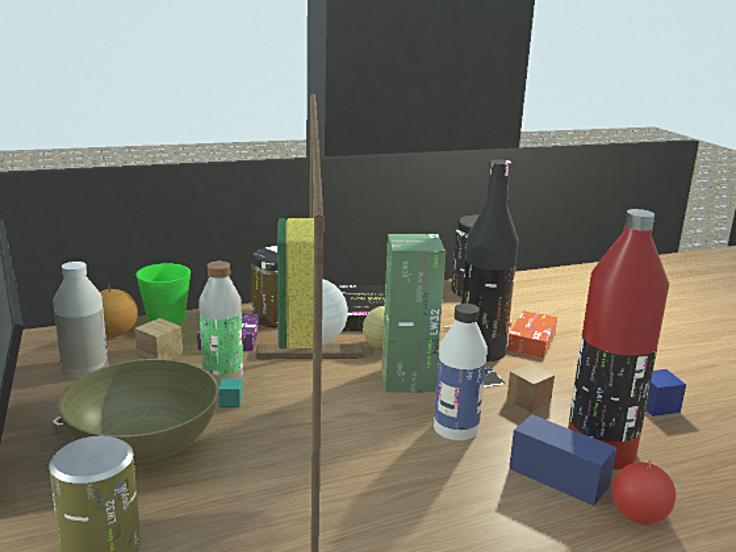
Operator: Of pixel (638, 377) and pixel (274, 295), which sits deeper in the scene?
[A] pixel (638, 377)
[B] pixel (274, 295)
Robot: B
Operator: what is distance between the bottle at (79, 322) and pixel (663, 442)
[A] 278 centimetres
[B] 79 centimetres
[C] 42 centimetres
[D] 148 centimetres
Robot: B
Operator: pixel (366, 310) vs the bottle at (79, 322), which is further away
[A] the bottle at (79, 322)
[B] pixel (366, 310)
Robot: B
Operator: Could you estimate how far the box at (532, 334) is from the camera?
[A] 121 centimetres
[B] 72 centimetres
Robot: A
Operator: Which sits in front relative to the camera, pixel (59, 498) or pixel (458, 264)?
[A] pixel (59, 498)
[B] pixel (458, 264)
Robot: A
